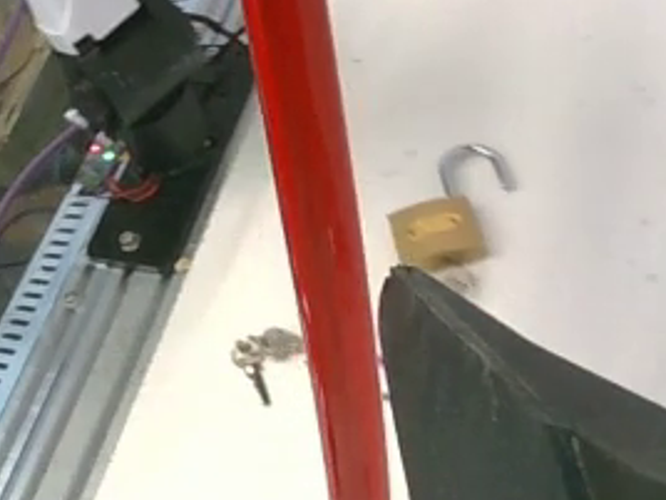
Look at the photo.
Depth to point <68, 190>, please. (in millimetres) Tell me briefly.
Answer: In camera coordinates, point <68, 190> has a depth of 712 millimetres.
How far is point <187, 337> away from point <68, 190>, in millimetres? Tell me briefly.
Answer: Measured in 3D, the distance from point <187, 337> to point <68, 190> is 180 millimetres.
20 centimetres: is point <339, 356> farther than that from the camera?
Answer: no
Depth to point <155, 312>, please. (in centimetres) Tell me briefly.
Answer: Measured from the camera, point <155, 312> is 63 centimetres away.
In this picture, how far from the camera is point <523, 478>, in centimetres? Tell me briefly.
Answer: In camera coordinates, point <523, 478> has a depth of 9 centimetres.
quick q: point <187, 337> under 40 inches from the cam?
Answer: yes
